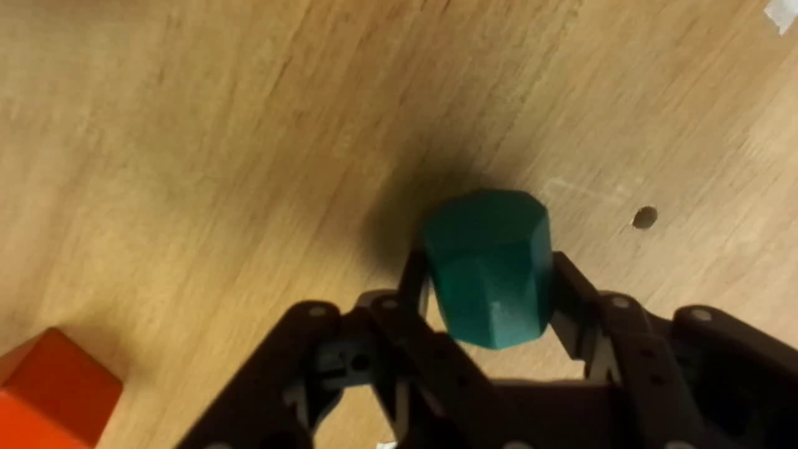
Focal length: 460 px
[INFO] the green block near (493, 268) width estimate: 1.5 in.
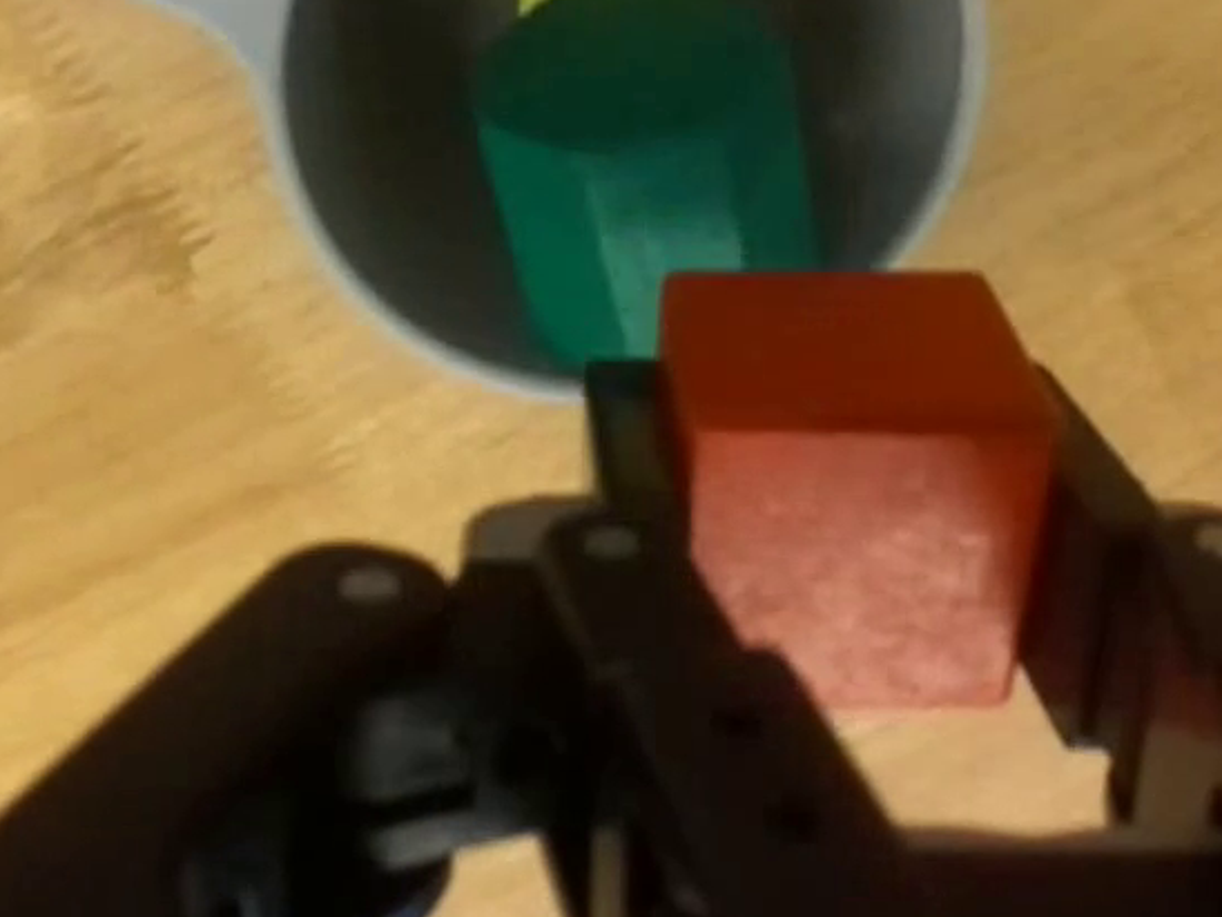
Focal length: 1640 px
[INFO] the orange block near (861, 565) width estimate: 1.3 in.
